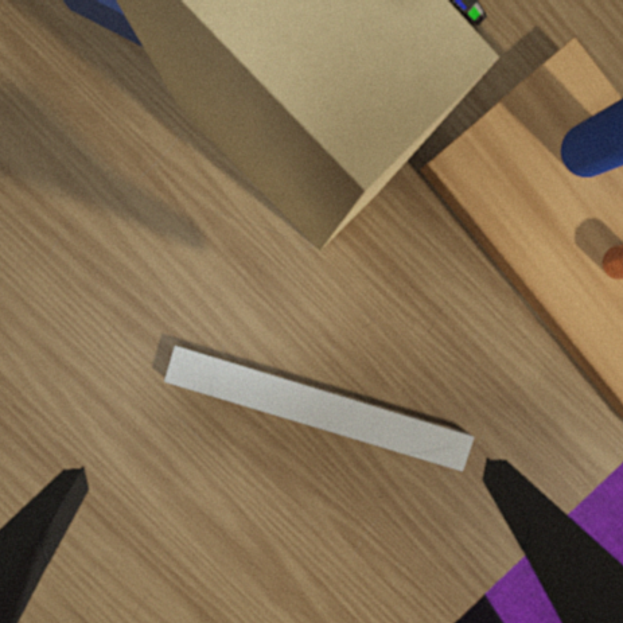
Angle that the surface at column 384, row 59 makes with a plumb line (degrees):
90
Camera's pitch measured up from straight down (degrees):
4
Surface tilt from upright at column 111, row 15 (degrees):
1
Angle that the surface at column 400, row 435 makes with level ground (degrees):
0
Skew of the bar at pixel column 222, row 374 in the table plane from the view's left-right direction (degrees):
17
